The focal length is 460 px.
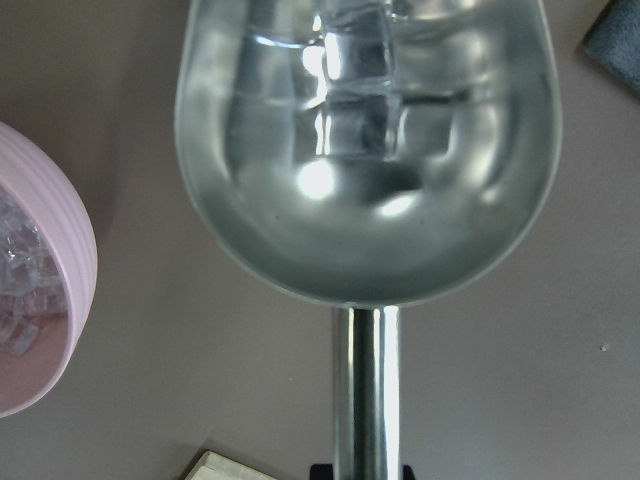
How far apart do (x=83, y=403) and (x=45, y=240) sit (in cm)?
24.1

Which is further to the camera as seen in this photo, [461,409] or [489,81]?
[461,409]

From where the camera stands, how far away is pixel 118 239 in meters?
0.33

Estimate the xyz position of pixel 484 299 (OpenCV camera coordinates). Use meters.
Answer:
(0.121, 0.045, 0.342)

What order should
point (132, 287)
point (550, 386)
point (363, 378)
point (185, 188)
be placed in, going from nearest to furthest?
point (363, 378) → point (185, 188) → point (132, 287) → point (550, 386)

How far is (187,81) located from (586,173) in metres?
0.25

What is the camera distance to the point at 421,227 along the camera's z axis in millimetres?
192

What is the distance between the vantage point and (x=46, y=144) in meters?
0.30

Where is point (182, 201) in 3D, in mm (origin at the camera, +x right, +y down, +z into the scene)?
(-95, -25, 317)

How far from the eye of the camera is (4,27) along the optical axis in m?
0.27

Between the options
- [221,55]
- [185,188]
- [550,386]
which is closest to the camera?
[221,55]

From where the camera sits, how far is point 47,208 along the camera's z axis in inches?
8.99

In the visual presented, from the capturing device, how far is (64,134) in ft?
0.98

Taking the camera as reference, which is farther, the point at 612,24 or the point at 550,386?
the point at 550,386

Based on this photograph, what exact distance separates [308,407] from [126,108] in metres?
0.27

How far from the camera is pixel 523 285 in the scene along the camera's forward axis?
33.5 centimetres

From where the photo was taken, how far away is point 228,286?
1.131 ft

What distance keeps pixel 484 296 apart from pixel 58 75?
32.1cm

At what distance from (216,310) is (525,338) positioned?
0.781 ft

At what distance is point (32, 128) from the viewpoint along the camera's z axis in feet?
0.98

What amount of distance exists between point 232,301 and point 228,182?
0.18 m

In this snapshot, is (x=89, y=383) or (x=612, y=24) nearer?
(x=612, y=24)

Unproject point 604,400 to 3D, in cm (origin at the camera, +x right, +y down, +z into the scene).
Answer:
(23.3, 13.3, 37.9)
